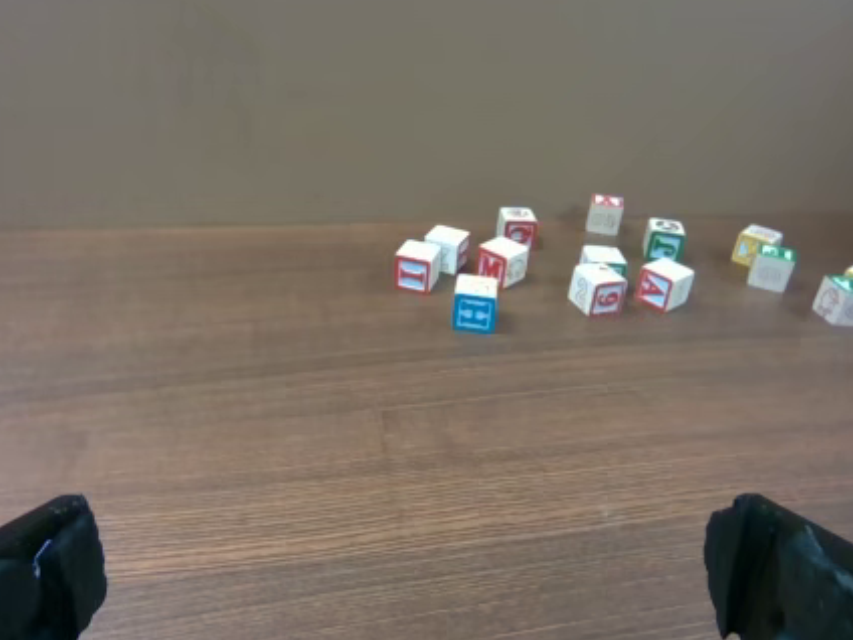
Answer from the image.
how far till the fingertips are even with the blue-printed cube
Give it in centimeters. 34.2 cm.
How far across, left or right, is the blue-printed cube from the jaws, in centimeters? 4.2 cm right.
